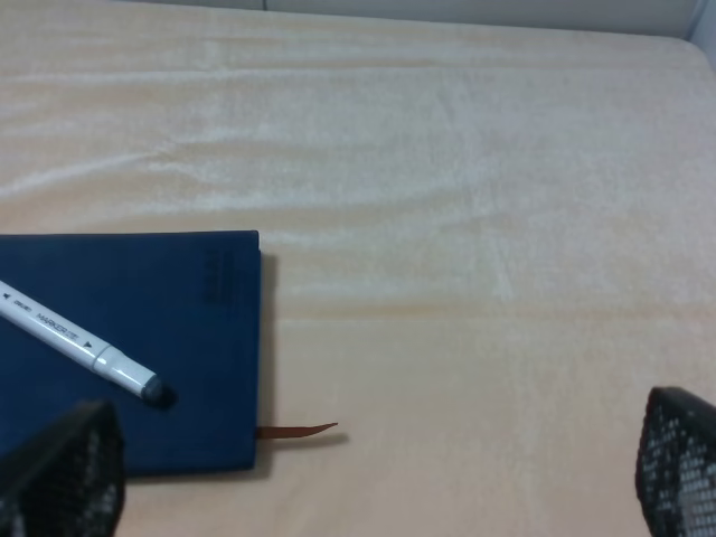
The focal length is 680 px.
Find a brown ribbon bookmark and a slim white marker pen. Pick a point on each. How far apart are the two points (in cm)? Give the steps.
Brown ribbon bookmark: pixel (264, 433), depth ~ 36.8 cm
Slim white marker pen: pixel (93, 352), depth ~ 36.4 cm
Difference in the image plane ~ 10.0 cm
Depth difference = 36.8 - 36.4 = 0.4 cm
Total distance = sqrt(difference in the image plane**2 + depth difference**2) = sqrt(10.0**2 + 0.4**2) = 10.0 cm
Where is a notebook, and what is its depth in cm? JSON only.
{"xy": [172, 299], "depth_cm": 40.8}
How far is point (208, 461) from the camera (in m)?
0.353
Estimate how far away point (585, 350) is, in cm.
42.2
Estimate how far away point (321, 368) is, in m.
0.403
